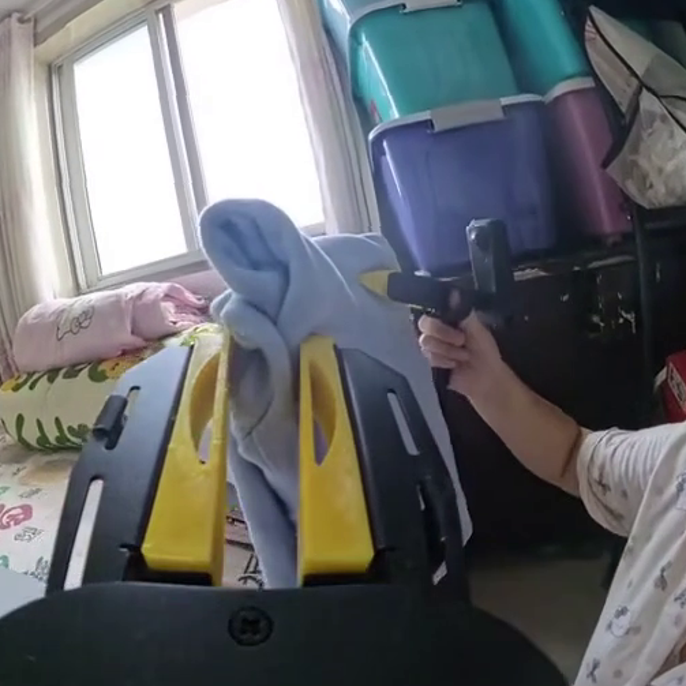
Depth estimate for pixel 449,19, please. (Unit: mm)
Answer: ~965mm
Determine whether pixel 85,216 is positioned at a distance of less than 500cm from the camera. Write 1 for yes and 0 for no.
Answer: 1
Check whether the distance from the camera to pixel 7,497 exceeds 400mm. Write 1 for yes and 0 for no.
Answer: 1
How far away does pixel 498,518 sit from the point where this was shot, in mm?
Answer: ~1286mm
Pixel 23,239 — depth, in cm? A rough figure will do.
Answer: ~179cm
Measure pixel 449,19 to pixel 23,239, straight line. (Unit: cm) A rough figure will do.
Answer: ~256cm
